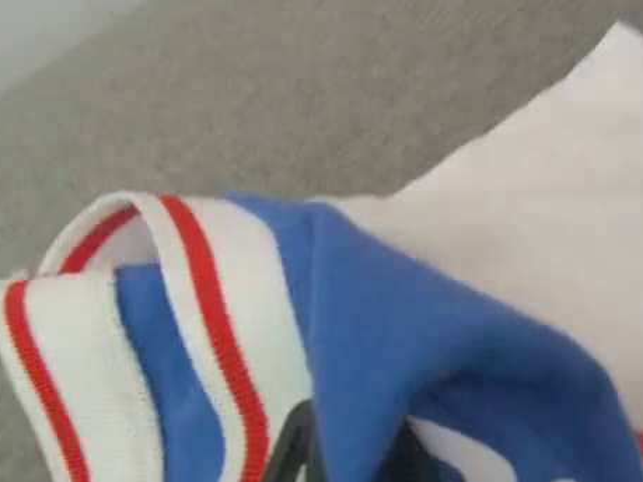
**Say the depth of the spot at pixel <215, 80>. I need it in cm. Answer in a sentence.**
It's about 26 centimeters away.

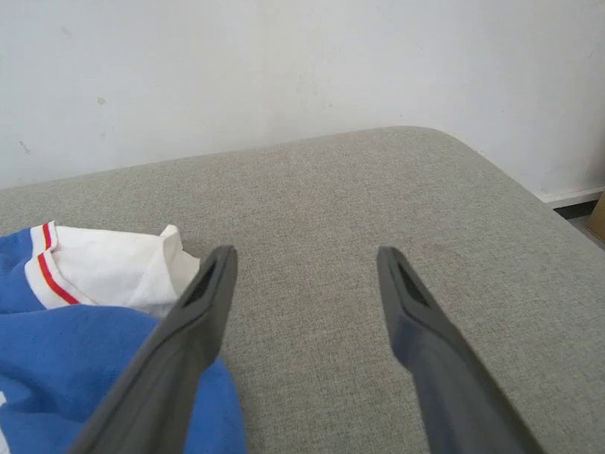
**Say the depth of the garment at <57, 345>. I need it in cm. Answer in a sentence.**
It's about 19 centimeters away.

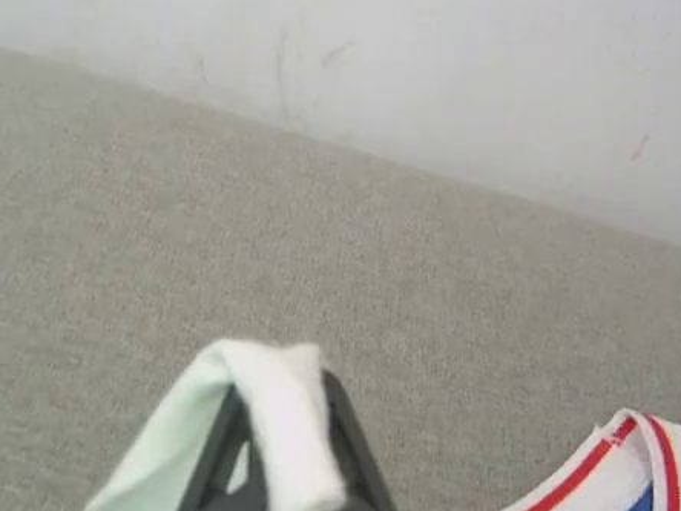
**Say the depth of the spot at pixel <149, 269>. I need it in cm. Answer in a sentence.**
It's about 31 centimeters away.

